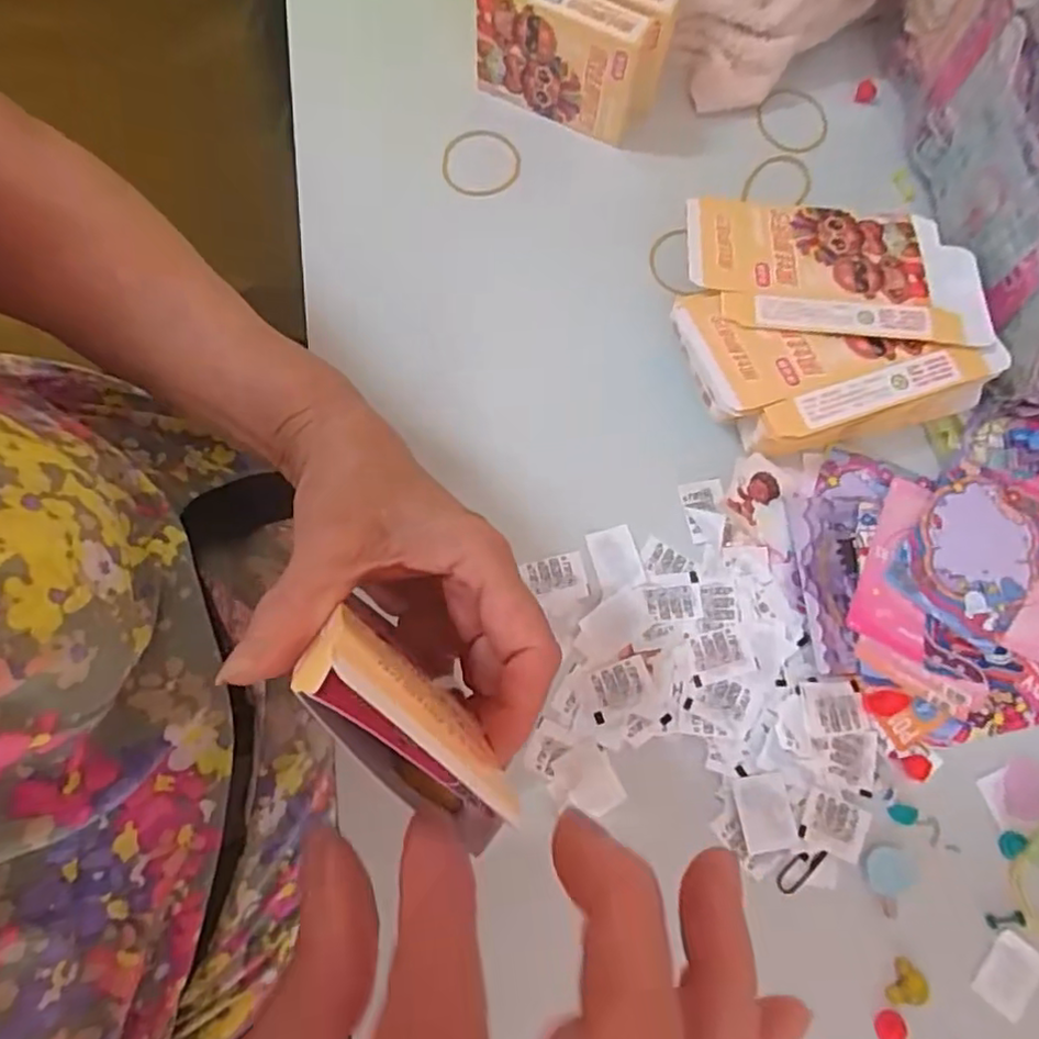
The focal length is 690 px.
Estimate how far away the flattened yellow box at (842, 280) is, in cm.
34.9
